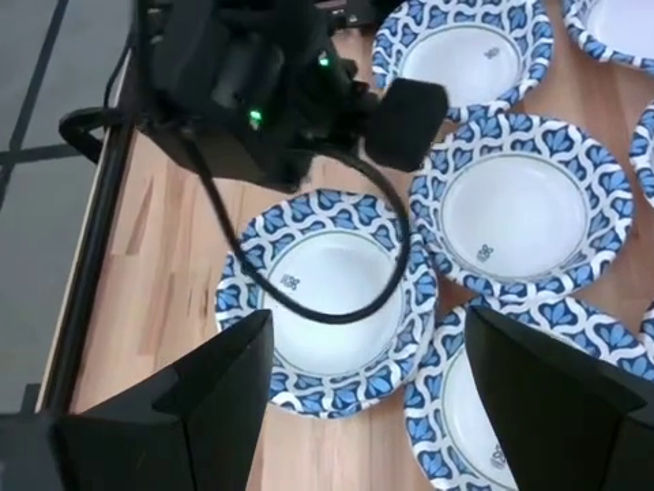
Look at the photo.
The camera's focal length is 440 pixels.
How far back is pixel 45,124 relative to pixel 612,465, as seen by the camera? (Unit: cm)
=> about 191.1 cm
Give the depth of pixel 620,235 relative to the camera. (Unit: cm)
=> about 35.2 cm
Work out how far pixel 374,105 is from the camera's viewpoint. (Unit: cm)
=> about 31.5 cm
